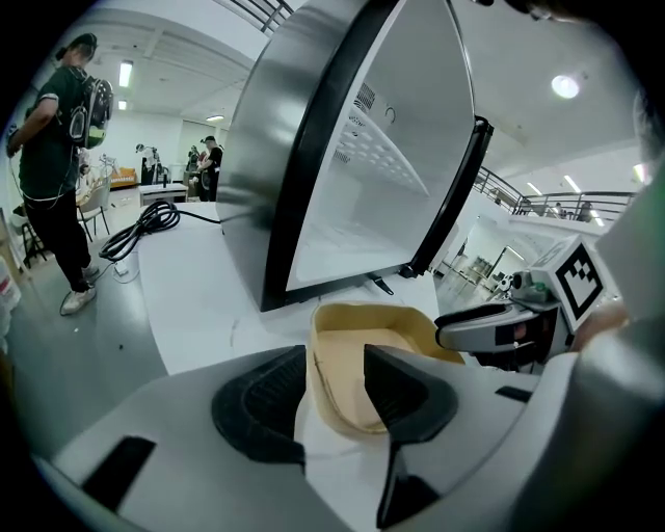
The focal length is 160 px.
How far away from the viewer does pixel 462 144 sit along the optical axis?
0.856 feet

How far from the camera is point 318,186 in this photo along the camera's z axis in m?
0.10

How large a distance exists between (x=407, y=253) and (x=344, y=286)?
26.8 centimetres

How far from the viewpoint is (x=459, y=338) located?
127 mm

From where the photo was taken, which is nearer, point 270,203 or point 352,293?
point 270,203

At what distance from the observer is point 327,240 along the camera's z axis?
0.873ft

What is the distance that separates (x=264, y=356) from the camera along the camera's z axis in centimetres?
7.1

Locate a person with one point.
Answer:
(57, 157)

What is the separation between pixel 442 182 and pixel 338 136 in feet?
1.23

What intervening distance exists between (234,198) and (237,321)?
154 millimetres

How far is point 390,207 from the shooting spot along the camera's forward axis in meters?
0.41

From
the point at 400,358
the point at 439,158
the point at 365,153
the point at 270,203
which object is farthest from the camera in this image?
the point at 439,158

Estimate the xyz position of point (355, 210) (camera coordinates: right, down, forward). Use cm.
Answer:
(5.9, -17.6, 45.2)

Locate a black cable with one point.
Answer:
(147, 223)

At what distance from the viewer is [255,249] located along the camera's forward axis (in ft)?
0.42

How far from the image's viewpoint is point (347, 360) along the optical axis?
12.6cm

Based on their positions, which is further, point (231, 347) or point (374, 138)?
point (374, 138)

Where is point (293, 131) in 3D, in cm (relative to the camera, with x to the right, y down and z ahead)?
(-2.7, -8.6, 7.8)

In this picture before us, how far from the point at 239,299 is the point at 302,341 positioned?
0.09 m
